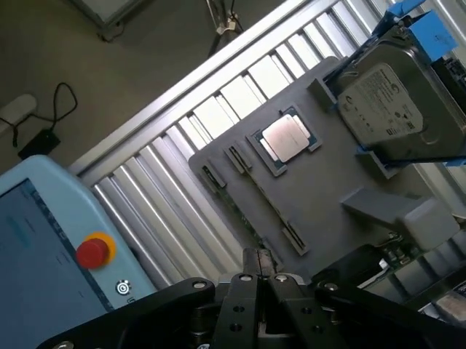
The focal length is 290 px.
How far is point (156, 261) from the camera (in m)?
0.350
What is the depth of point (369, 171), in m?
0.322
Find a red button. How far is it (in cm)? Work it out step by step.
Position in the image: (92, 252)
Endpoints: (93, 238), (93, 268)
Size in pixels = 268 − 238 = 30 px
Actual size ≈ 3.0 cm
Depth = focal length × actual size ÷ size in pixels = 290 × 3.0 ÷ 30 = 29.0 cm
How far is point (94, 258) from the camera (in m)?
0.290
